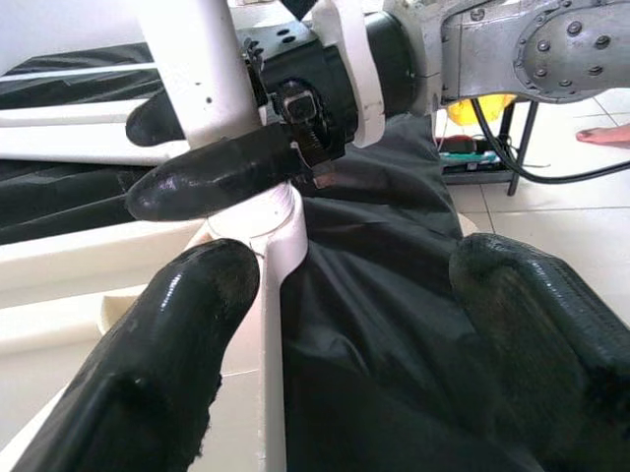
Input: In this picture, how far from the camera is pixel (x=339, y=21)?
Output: 15.5 centimeters
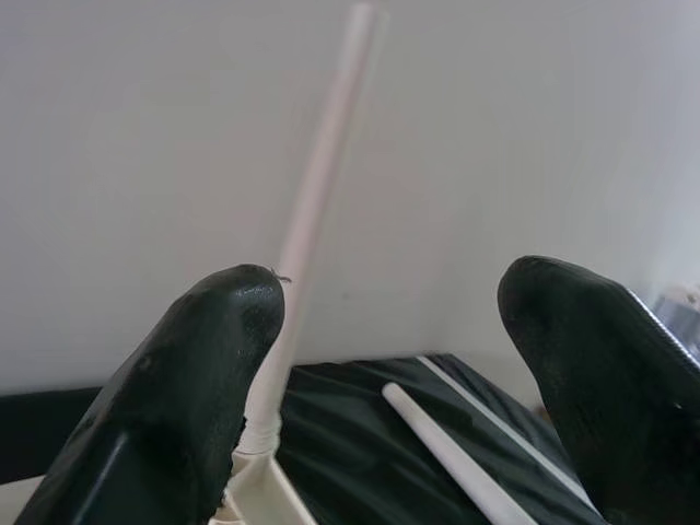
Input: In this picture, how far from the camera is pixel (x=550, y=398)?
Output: 8.3 centimeters
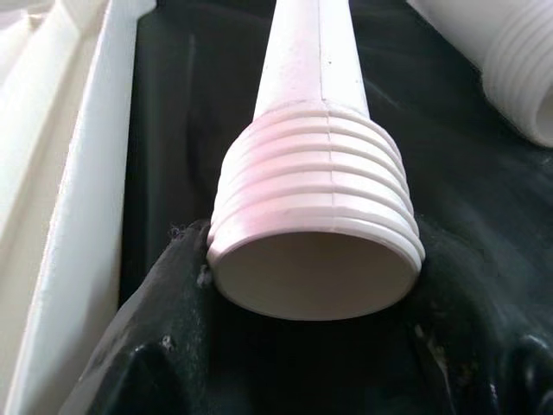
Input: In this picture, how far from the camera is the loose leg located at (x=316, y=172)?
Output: 6.9 centimeters
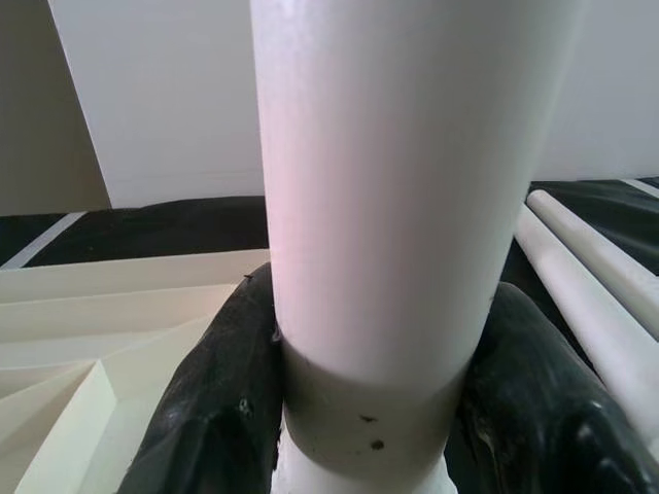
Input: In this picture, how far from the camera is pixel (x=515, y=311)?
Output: 6.6 centimeters
